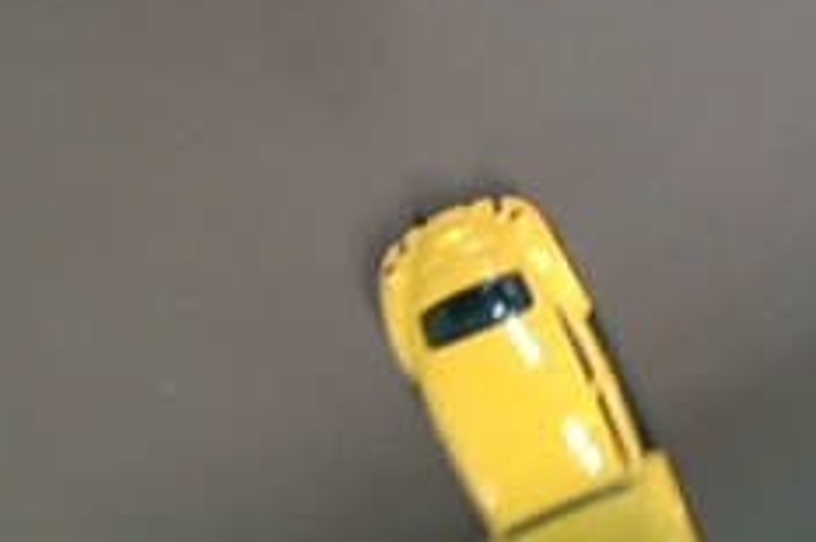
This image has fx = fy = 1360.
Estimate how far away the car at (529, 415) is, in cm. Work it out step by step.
Actual size ≈ 4.5 cm
Edge pixels: (447, 452), (620, 375)
Apparent size = √((620 − 447)² + (452 − 375)²) = 189 px
Distance = focal length × actual size / apparent size = 1360 × 4.5 / 189 = 32.4 cm
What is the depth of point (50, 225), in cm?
33.4
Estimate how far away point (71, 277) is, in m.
0.34
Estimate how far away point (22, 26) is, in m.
0.33
